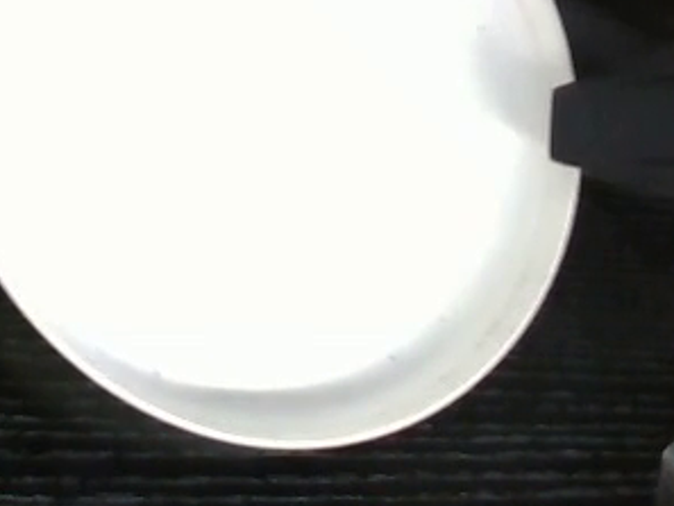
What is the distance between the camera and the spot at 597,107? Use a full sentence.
From where the picture was taken, the spot at 597,107 is about 15.3 inches away.

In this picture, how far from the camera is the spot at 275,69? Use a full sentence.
The scene depth at the spot at 275,69 is 15.7 inches.

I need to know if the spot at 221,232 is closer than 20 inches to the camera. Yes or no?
Yes

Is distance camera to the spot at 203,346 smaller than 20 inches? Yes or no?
Yes

